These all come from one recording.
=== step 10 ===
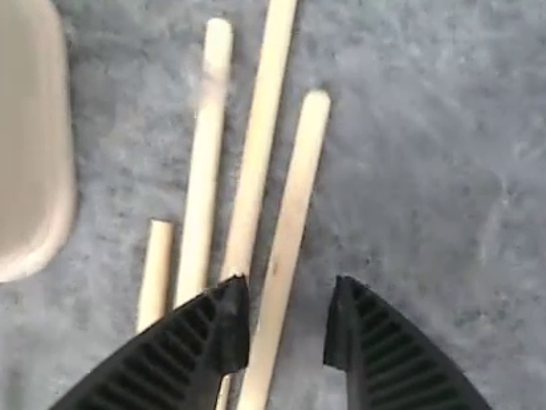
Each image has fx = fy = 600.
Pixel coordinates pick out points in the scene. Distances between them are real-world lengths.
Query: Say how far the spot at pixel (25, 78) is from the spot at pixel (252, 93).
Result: about 50 millimetres
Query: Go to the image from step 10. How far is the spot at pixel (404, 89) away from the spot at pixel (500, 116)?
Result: about 21 millimetres
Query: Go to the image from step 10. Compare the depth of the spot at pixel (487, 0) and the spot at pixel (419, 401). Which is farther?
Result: the spot at pixel (487, 0)
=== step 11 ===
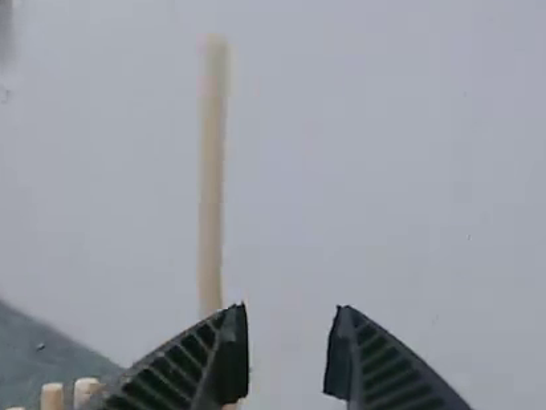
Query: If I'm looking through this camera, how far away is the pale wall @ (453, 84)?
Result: about 309 millimetres
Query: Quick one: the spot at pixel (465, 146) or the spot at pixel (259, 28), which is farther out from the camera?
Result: the spot at pixel (259, 28)
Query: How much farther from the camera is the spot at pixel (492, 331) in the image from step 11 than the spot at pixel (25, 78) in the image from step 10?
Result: 192 millimetres
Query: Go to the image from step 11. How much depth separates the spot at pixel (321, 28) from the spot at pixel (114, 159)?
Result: about 101 millimetres
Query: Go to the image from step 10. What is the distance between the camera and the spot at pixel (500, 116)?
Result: about 125 millimetres
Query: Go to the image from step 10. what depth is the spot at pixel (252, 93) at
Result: about 136 millimetres
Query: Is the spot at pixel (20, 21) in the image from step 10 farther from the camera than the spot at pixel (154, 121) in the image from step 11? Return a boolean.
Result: false
